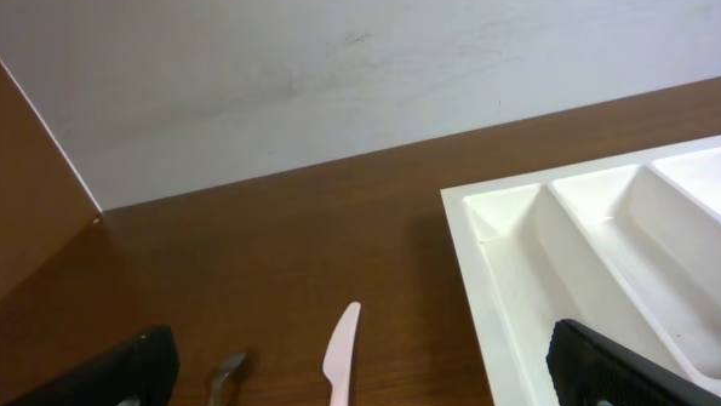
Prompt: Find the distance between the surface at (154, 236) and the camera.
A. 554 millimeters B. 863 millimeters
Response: A. 554 millimeters

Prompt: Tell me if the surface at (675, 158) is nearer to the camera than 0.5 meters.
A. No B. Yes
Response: B. Yes

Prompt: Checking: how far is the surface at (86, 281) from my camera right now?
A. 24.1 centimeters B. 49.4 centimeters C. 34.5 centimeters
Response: B. 49.4 centimeters

